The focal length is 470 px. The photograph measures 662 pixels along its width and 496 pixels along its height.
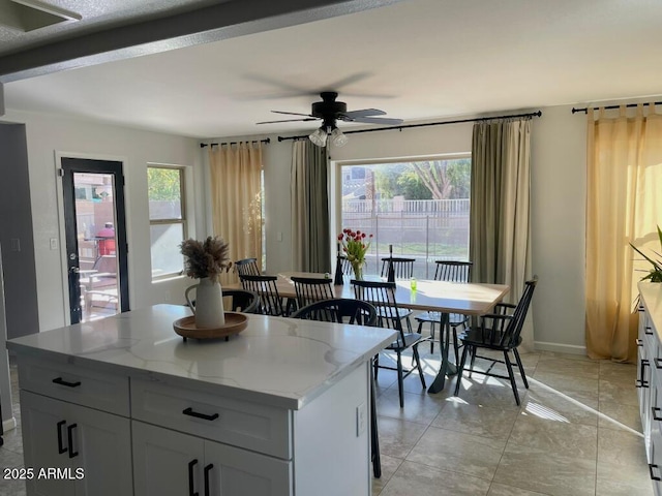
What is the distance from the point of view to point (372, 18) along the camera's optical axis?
2.38m

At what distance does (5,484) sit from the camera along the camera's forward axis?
2570mm

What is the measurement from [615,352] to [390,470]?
291cm

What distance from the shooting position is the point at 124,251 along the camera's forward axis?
561cm

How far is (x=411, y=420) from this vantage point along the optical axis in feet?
10.8

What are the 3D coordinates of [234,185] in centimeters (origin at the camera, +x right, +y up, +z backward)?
(-130, 84, -639)

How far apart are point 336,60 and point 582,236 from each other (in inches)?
121

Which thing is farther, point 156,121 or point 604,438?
point 156,121

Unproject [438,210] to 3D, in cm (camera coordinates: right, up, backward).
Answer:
(123, 43, -543)

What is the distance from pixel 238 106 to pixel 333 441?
3.60m

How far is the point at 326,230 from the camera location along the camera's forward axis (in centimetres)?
576

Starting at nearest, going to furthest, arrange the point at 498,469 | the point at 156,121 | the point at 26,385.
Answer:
1. the point at 26,385
2. the point at 498,469
3. the point at 156,121

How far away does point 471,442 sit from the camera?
2.96 metres

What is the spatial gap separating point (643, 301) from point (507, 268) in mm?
1939

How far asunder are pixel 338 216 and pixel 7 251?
3.57 metres

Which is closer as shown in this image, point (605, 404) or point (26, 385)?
point (26, 385)

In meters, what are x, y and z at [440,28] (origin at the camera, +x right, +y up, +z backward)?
(0.58, 1.17, -2.53)

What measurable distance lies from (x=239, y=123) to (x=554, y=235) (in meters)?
3.60

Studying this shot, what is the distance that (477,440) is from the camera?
117 inches

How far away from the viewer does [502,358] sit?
4578mm

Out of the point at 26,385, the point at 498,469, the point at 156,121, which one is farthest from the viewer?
the point at 156,121

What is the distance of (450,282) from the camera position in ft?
14.6

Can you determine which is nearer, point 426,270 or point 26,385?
point 26,385
